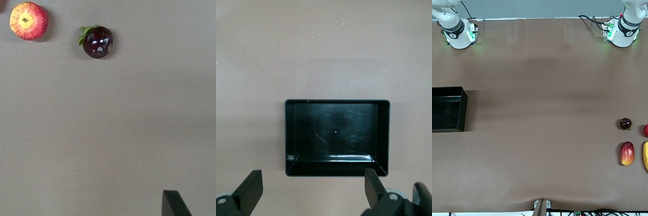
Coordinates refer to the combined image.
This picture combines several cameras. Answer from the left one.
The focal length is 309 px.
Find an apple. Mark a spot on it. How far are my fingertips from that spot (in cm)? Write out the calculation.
Where the fingertips would meet: at (71, 206), depth ≈ 16.4 cm
Apple: at (28, 20), depth ≈ 55.4 cm
Ahead = object depth − fingertip depth = 55.4 − 16.4 = 39.0 cm
Right of the fingertips ≈ -10.1 cm
Down from the fingertips ≈ -18.8 cm
Straight-line distance = √(ahead² + right² + down²) = √(39.0² + (-10.1)² + (-18.8)²) = 44.5 cm
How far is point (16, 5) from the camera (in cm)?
61.2
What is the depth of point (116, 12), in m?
0.607
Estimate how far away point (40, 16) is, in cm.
55.6
